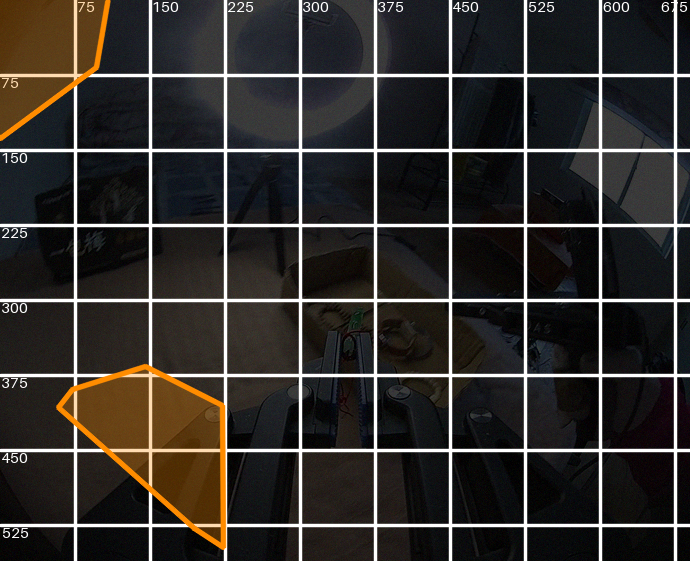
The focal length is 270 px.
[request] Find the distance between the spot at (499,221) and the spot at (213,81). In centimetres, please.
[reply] around 169.7 centimetres
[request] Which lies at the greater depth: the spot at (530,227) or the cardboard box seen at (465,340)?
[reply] the spot at (530,227)
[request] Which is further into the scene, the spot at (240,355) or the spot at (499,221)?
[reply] the spot at (499,221)
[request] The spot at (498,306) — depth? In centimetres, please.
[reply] around 18.0 centimetres
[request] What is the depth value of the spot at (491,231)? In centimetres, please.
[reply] around 153.7 centimetres
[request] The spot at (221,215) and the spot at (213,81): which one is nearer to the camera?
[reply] the spot at (213,81)
